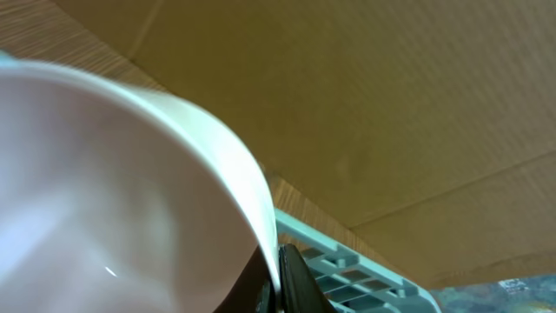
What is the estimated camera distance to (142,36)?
0.298 m

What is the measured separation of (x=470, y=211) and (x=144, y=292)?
0.375 metres

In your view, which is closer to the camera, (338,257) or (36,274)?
(36,274)

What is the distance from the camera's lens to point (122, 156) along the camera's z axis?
0.132m

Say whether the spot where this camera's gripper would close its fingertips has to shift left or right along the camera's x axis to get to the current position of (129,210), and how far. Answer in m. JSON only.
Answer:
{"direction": "left", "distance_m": 0.075}

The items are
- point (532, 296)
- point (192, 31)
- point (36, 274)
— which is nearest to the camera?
point (36, 274)

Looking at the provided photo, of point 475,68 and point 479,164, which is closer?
point 475,68

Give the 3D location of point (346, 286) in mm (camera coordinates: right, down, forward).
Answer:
(70, 130, 278)

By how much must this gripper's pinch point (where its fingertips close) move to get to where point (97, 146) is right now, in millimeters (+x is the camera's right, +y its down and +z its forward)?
(-82, -39, 35)

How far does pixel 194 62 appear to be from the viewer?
305 mm

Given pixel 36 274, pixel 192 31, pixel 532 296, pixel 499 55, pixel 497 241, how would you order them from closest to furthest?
pixel 36 274
pixel 499 55
pixel 192 31
pixel 497 241
pixel 532 296

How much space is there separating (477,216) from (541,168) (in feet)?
0.302

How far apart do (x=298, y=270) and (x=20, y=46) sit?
321 millimetres

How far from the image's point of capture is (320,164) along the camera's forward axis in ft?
1.174

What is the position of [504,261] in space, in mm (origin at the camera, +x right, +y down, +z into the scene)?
(324, 150, 395)

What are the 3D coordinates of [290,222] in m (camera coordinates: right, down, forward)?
(0.011, 0.050, 0.209)

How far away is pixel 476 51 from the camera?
0.237 meters

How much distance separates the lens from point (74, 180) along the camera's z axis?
13.5cm

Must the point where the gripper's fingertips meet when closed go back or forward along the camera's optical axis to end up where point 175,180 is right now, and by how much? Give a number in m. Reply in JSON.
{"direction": "forward", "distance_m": 0.038}

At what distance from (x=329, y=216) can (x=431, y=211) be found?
134 millimetres

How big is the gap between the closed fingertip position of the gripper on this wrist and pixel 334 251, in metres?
0.150

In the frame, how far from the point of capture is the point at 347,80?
280 millimetres

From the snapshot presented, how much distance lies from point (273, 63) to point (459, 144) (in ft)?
0.700

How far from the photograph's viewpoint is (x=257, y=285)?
0.065 m

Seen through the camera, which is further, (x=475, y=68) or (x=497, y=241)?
(x=497, y=241)

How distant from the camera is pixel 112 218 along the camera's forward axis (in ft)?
0.470

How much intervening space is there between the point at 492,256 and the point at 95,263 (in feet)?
1.577
